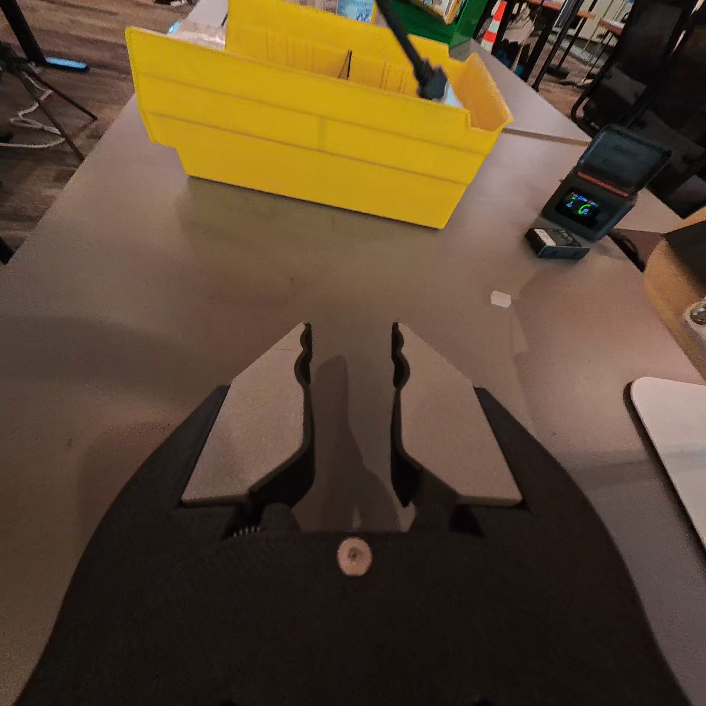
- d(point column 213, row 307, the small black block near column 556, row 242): 35 centimeters.
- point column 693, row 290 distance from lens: 16 centimeters.
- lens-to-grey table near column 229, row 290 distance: 22 centimeters.
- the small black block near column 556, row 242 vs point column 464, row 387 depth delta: 22 centimeters.
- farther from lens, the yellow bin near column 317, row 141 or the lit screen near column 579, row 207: The lit screen.
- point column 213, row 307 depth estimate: 21 centimeters.
